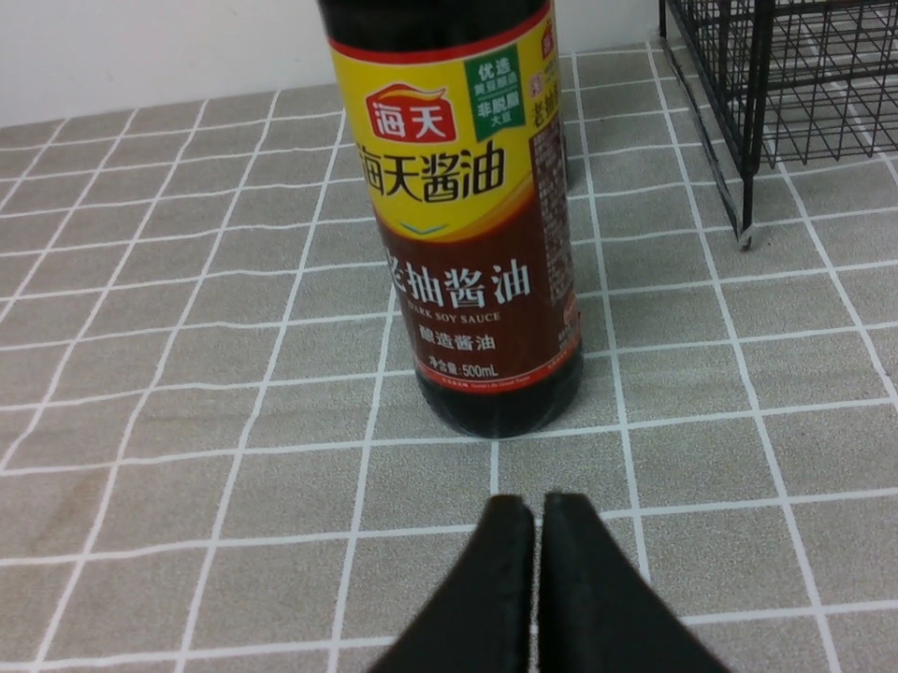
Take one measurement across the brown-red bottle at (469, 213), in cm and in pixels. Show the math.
Physical span ≈ 5.9 cm
Edges: (376, 221), (567, 205)
Apparent span = √((567 - 376)² + (221 - 205)²) = 192 px
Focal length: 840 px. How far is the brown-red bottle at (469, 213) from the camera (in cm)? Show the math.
Depth = focal length · physical span / apparent span = 840 · 5.9 / 192 = 25.8 cm
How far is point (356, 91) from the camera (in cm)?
22.2
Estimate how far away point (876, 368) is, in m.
0.316
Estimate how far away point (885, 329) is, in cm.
33.2
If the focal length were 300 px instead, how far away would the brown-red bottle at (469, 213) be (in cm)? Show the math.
Depth = focal length · physical span / apparent span = 300 · 5.9 / 192 = 9.2 cm
